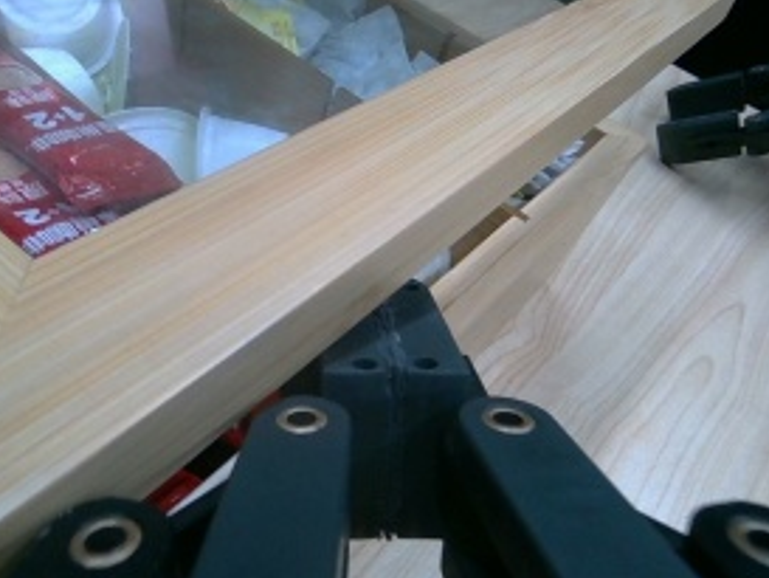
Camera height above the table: 17.2 centimeters
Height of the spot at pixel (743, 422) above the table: 0.0 centimeters
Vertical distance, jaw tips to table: 8.5 centimeters
